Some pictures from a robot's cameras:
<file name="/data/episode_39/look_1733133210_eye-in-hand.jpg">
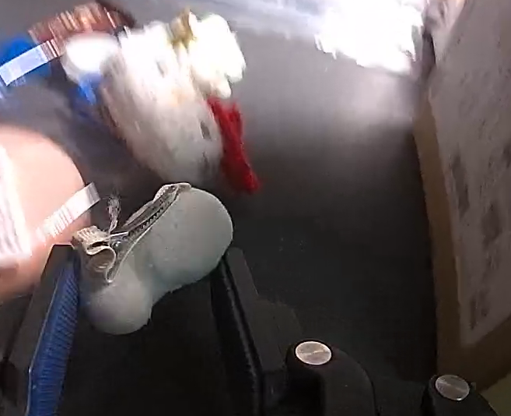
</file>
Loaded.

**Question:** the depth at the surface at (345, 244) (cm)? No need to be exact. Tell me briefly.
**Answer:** 18 cm, roughly.

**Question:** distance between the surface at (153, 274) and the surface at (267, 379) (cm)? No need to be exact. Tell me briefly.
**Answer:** Around 4 cm, point to point.

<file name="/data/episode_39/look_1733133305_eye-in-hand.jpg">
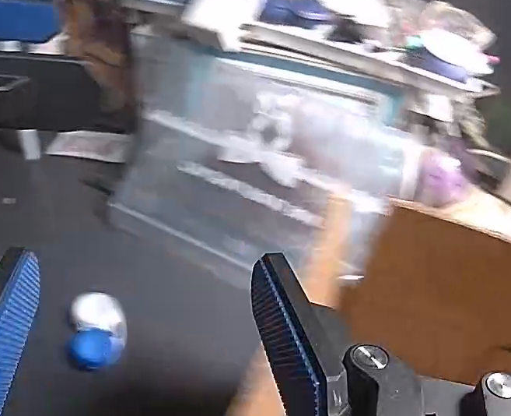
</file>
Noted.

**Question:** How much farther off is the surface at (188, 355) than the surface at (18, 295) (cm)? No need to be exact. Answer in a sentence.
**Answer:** It's 24 cm deeper.

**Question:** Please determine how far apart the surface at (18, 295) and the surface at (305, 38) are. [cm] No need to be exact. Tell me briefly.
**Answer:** Somewhere around 33 cm.

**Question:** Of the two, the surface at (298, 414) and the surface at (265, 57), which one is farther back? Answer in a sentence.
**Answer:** It would be the surface at (265, 57).

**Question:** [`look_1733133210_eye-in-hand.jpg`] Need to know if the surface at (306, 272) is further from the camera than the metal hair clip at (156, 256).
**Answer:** yep

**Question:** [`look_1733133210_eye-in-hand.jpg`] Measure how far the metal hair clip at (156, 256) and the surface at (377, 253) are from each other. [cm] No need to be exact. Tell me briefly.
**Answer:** Approximately 10 cm.

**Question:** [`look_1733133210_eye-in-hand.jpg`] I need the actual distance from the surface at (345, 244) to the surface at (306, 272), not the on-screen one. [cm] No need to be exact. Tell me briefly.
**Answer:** 2 cm or so.

